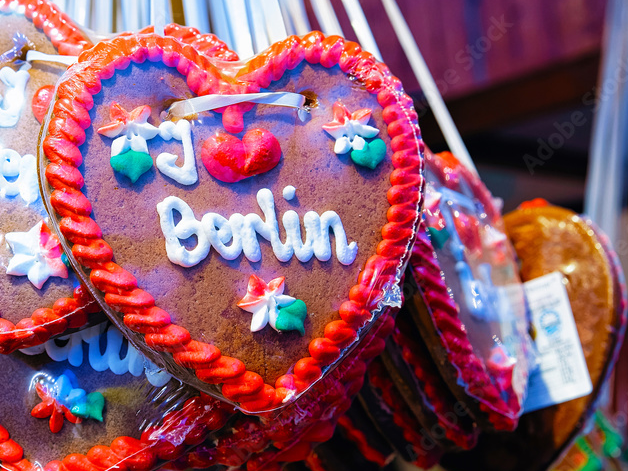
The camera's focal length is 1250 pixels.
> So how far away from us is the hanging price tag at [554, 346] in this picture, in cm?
approximately 65.3 cm
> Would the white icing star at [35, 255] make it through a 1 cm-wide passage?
no
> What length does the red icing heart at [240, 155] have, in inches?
approximately 1.2 in
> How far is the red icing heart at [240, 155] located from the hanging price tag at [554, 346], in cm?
approximately 25.3 cm
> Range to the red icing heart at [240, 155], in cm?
approximately 49.0 cm
